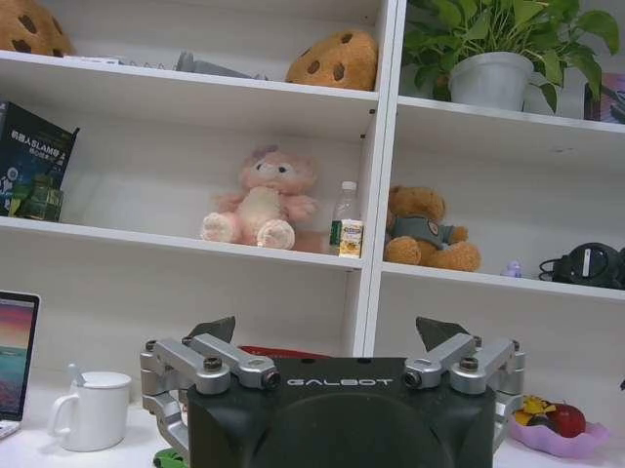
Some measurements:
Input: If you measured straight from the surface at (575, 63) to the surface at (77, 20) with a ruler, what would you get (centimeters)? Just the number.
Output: 122.7
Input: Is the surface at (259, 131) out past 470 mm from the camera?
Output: Yes.
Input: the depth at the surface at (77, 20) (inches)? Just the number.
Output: 40.4
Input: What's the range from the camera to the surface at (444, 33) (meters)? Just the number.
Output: 0.859
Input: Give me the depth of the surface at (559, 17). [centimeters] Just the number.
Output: 74.2
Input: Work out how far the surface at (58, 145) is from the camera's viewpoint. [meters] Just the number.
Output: 0.949
